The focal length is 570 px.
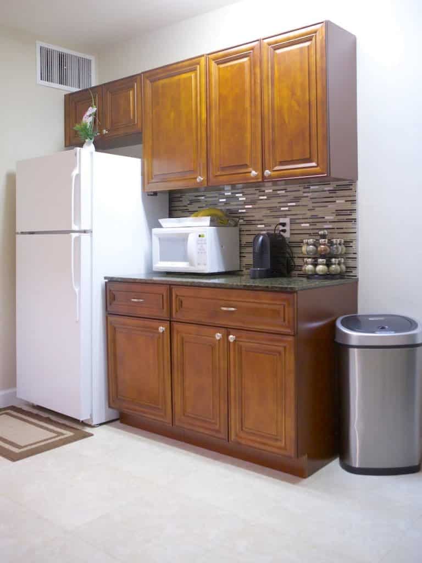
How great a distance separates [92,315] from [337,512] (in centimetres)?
178

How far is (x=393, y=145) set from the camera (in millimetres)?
2881

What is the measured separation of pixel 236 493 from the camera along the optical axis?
8.14 feet

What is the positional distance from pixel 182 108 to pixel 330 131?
3.20ft

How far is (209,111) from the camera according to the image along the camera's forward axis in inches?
126

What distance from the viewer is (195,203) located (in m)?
3.80

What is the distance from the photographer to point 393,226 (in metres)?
2.90

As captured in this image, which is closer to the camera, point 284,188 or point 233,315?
point 233,315

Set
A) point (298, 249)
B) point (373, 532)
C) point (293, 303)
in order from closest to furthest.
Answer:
point (373, 532) → point (293, 303) → point (298, 249)

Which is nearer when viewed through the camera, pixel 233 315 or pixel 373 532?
pixel 373 532

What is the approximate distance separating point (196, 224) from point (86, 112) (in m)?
1.24

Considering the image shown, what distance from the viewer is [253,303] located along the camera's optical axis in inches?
105

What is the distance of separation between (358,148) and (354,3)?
0.75m

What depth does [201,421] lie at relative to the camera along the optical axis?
2943 mm

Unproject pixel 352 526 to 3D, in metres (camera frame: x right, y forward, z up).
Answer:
(0.53, 2.16, -0.92)

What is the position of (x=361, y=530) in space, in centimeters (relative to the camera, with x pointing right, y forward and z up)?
(56, 213, -92)

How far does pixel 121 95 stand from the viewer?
3.74 metres

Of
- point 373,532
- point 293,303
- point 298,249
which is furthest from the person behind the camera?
point 298,249

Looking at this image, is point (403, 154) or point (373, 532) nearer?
point (373, 532)

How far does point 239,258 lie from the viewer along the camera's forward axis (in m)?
3.51

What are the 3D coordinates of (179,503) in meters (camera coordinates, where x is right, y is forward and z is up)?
(-0.13, 2.39, -0.92)

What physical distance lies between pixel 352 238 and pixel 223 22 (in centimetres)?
160

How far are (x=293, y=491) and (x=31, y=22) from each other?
323cm
